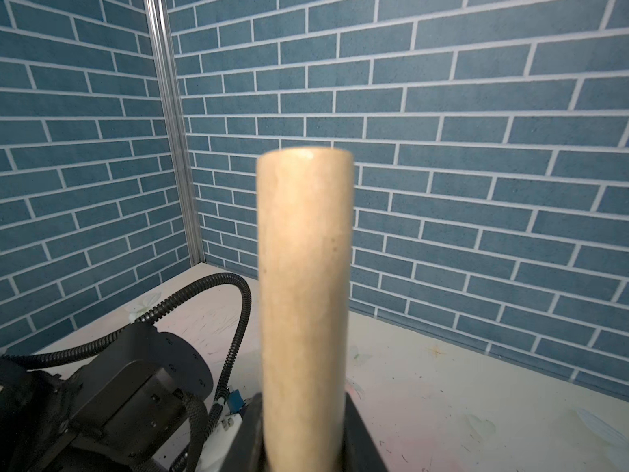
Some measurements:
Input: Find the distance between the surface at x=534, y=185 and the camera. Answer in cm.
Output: 44.6cm
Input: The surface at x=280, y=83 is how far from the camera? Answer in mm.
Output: 569mm
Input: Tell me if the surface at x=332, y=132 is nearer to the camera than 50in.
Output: yes
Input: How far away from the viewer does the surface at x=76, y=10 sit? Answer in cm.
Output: 50.8cm
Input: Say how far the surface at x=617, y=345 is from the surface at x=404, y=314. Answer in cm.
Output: 31.7cm
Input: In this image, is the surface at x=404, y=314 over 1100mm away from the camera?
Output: no
